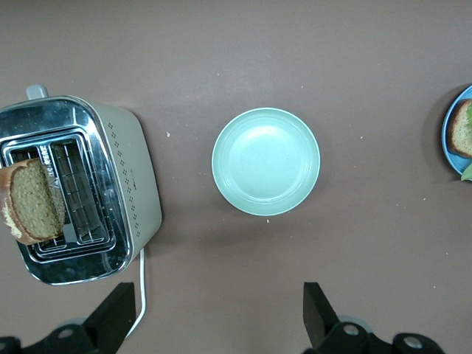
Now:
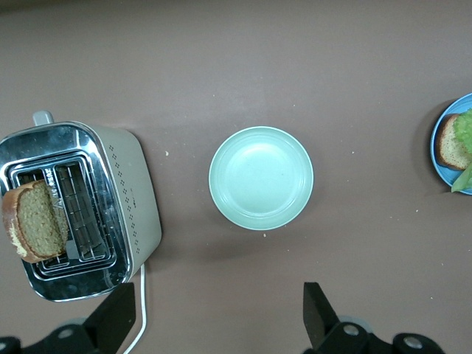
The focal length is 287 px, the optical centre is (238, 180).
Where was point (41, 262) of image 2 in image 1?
[37, 244]
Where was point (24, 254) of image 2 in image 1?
[19, 236]
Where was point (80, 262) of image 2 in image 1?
[78, 245]
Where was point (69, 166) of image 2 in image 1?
[66, 144]
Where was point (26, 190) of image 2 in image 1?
[19, 168]
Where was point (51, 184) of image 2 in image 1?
[46, 162]
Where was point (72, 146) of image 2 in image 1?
[69, 122]
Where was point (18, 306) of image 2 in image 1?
[15, 288]
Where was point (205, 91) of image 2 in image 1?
[209, 70]
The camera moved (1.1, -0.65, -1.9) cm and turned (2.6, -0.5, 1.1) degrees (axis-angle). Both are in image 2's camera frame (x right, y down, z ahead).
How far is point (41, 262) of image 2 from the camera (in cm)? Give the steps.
In image 1: (37, 244)
Lens distortion: small
With the camera's turn undone = (37, 244) rotated by (-2.6, 0.5, -1.1) degrees = (40, 261)
Disparity in x = 40 - 41 = -1 px, too small to triangulate
Estimated depth: about 39.1 cm
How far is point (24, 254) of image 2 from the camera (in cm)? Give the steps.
In image 1: (19, 236)
Lens distortion: small
With the camera's turn undone = (19, 236) rotated by (-2.6, 0.5, -1.1) degrees = (22, 253)
Disparity in x = 22 - 24 = -2 px, too small to triangulate
Estimated depth: about 35.3 cm
